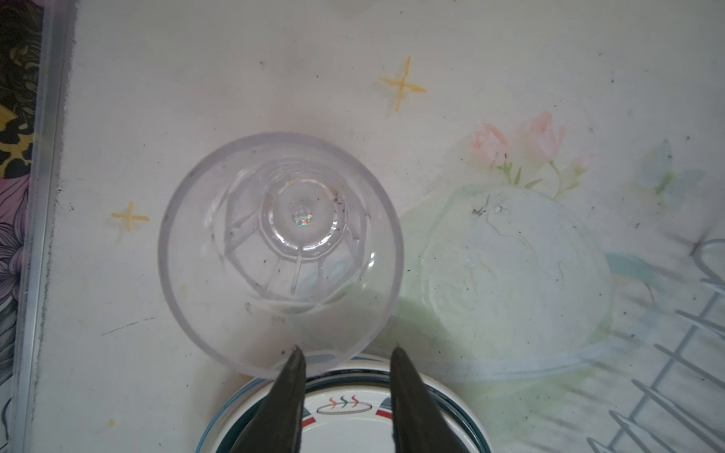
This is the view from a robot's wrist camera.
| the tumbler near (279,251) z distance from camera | 183 millimeters |
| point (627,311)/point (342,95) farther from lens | point (627,311) |
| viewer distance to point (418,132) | 177 millimeters |
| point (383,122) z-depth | 174 millimeters |
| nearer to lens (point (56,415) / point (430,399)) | point (430,399) |
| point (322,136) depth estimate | 173 millimeters |
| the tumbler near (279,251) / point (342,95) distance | 105 millimeters |
